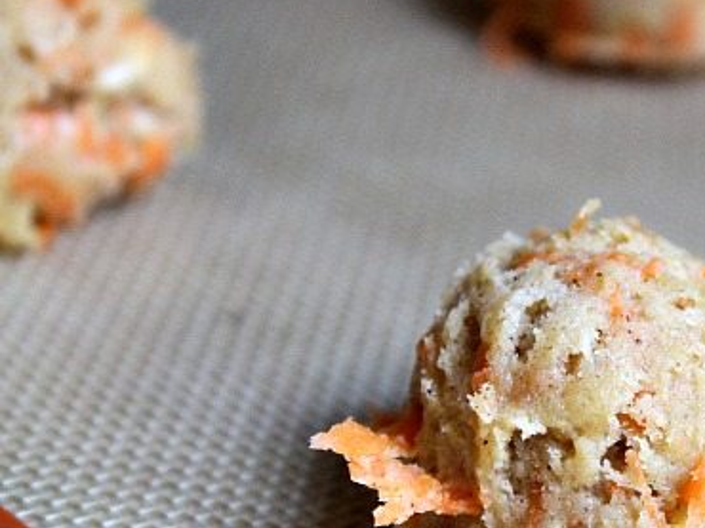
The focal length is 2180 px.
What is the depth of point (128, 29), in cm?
25.9
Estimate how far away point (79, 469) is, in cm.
21.6
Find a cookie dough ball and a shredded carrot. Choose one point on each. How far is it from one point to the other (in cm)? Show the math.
Cookie dough ball: at (584, 426), depth ≈ 19.2 cm
Shredded carrot: at (395, 475), depth ≈ 19.9 cm
Offset across the image ≈ 1.8 cm
Depth offset = 19.9 - 19.2 = 0.7 cm
Distance = √(offset across the image² + depth offset²) = √(1.8² + 0.7²) = 1.9 cm
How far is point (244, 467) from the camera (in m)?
0.220
